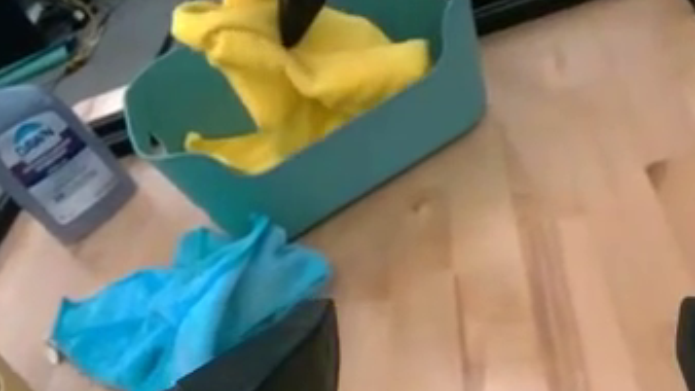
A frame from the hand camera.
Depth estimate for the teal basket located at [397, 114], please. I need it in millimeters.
514 mm
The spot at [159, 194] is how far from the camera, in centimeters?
71.2 cm
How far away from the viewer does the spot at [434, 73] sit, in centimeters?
50.6 cm
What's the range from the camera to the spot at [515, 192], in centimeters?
48.6 cm
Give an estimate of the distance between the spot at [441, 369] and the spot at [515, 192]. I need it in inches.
6.1 in
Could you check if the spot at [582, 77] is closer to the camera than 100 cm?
yes
